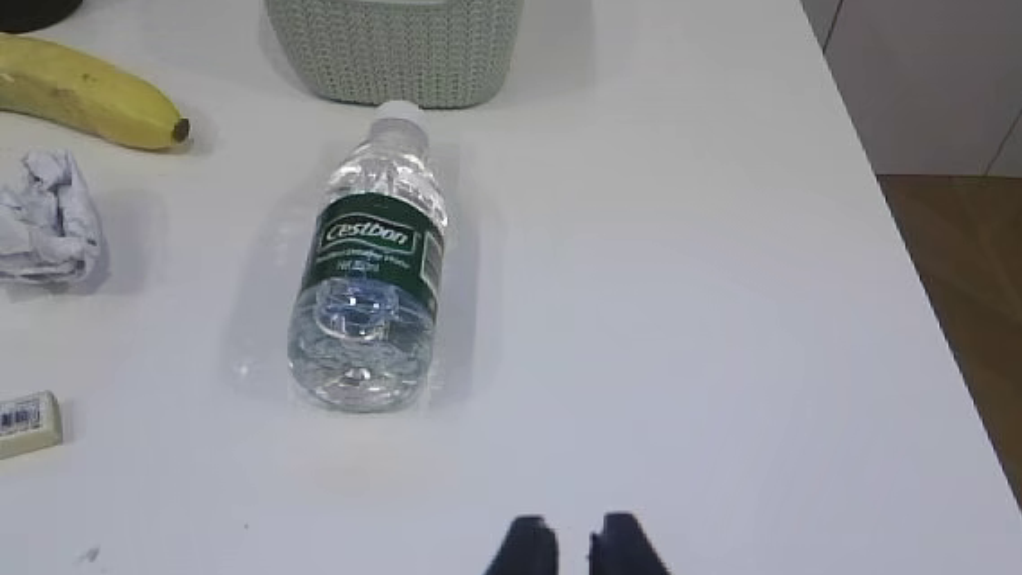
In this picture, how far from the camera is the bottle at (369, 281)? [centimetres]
About 36.8 centimetres

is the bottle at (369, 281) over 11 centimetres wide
No

